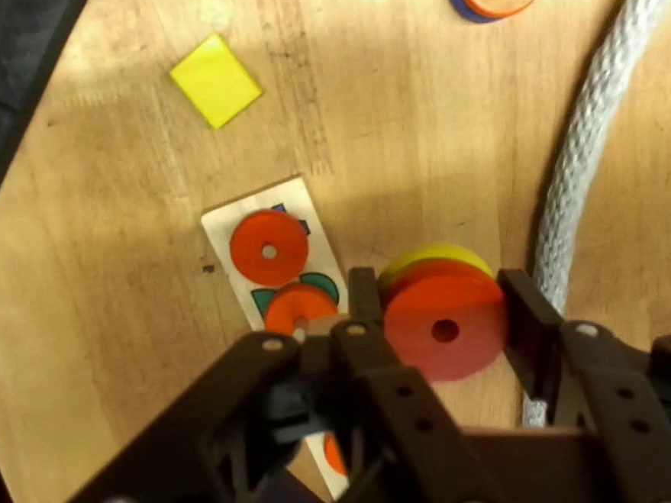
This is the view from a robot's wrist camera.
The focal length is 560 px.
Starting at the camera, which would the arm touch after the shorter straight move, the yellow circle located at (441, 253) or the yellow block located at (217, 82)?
the yellow circle
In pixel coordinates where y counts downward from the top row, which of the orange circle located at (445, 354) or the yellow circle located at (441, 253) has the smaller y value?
the yellow circle
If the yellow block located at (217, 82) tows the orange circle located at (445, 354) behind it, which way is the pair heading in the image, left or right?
left
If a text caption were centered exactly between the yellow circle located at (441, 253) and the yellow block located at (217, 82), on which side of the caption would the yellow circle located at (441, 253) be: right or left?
right
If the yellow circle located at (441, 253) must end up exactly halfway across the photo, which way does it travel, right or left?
left
